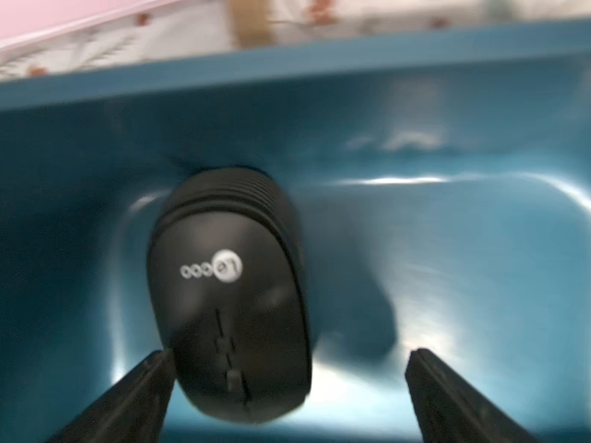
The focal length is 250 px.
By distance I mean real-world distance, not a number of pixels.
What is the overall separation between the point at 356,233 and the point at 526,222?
0.067 meters

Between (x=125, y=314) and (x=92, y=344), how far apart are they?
0.016 metres

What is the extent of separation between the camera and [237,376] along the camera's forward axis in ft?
0.274

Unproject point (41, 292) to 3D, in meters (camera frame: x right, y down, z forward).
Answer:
(-0.094, 0.024, 0.088)

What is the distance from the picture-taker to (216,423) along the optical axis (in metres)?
0.115

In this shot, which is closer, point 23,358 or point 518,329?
point 23,358

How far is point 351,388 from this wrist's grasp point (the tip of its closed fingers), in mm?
39

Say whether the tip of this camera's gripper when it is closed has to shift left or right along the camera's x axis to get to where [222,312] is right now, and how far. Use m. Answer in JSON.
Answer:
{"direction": "left", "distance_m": 0.020}

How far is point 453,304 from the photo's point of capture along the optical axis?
0.109m

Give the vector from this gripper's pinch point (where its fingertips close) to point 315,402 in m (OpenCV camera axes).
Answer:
(0.012, 0.028, 0.019)

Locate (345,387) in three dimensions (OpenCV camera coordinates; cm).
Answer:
(2.2, 7.0, 11.3)

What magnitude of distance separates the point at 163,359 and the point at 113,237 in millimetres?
56

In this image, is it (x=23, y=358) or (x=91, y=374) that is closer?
(x=23, y=358)

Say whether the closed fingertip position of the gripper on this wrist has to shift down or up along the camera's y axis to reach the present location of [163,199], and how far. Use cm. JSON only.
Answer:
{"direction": "up", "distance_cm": 5.9}

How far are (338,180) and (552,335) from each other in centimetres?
10.8

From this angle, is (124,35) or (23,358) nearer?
(23,358)

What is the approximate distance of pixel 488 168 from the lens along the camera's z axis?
102 mm

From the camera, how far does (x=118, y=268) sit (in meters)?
0.109

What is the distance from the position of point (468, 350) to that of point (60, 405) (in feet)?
0.555

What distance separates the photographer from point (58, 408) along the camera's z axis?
0.094 m

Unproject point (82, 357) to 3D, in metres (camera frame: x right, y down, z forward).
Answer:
(-0.091, 0.054, 0.102)

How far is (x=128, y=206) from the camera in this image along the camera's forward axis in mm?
106

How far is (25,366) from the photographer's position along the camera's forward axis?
0.085 m

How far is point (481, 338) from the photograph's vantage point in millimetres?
109

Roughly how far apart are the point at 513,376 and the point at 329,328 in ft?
0.266
